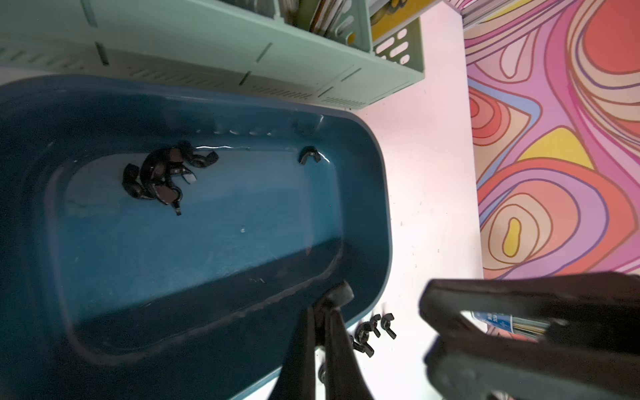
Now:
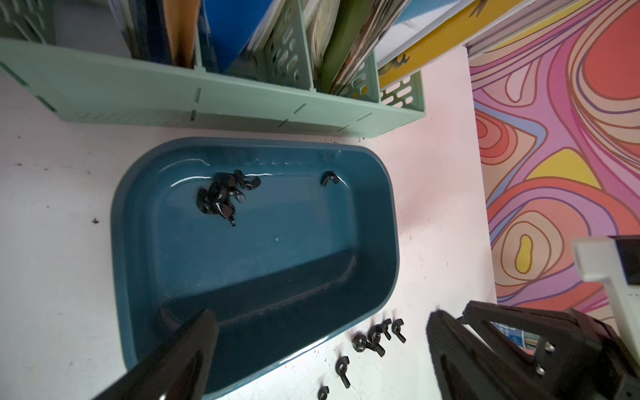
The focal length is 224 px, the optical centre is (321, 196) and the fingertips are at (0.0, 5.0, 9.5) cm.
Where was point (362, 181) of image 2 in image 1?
[349, 157]
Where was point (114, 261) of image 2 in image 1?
out of view
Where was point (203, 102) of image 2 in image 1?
[107, 27]
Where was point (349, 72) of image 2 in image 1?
[330, 9]
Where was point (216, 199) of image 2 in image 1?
[150, 178]
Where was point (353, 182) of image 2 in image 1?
[338, 160]
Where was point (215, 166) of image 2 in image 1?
[149, 133]
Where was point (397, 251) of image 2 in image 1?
[390, 240]
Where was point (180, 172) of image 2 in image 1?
[92, 141]
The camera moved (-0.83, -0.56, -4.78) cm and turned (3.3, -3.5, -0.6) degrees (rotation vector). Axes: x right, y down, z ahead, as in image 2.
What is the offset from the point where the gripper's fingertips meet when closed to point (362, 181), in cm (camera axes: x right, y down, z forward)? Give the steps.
Match in image 1: (349, 157)
Lens distortion: small, but non-square pixels can throw off triangulation
Depth by eye: about 28.4 cm
Right of the camera = (x - centre x) * depth / focal length = (362 - 321) * 28.4 / 224 = 5.2 cm
Down from the camera = (y - centre y) * depth / focal length = (181 - 196) * 28.4 / 224 = -1.9 cm
Offset = (right, down, depth) - fingertips = (5.2, -1.9, 28.4) - (0.0, 5.0, 9.5) = (5.2, -6.9, 18.9) cm
Between the fingers? no
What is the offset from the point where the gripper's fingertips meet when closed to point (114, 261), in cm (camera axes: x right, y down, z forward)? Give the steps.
Match in image 1: out of view, so can't triangulate
Depth by eye: about 12.5 cm
Right of the camera: about -11.6 cm
Down from the camera: about 3.4 cm
Offset = (right, down, depth) - fingertips = (-11.6, 3.4, 12.5) - (0.0, 5.0, 9.5) = (-11.6, -1.6, 3.0) cm
Between the fingers? no
